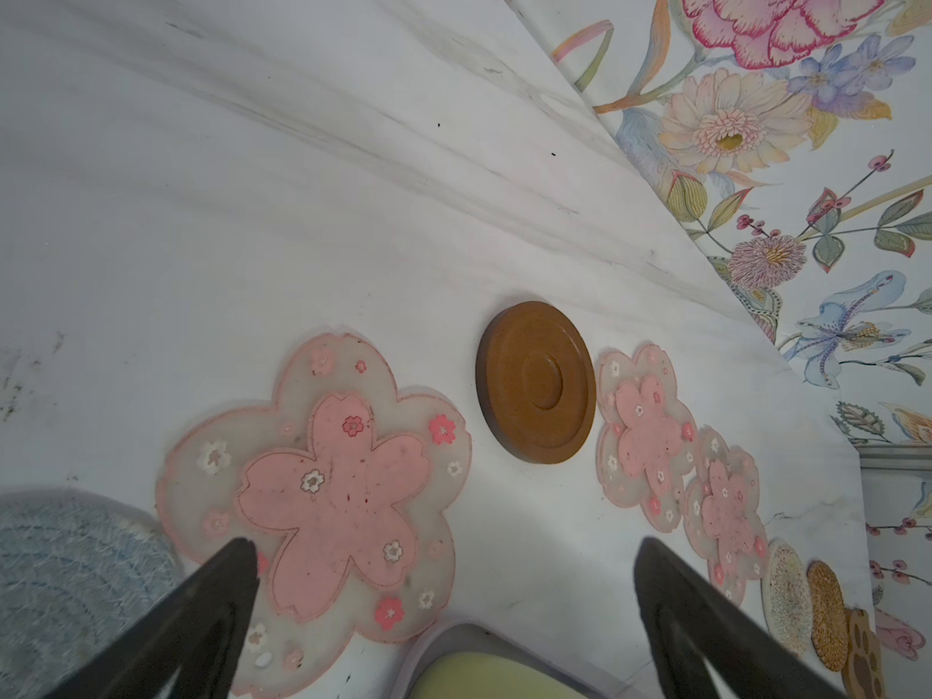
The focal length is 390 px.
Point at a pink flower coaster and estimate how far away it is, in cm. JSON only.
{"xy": [329, 474], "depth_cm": 19.9}
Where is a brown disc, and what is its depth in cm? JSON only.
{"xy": [535, 374], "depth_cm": 28.0}
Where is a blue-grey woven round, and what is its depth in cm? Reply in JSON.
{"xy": [22, 581], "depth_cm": 13.7}
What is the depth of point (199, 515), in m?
0.168
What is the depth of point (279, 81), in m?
0.227
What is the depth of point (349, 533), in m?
0.199
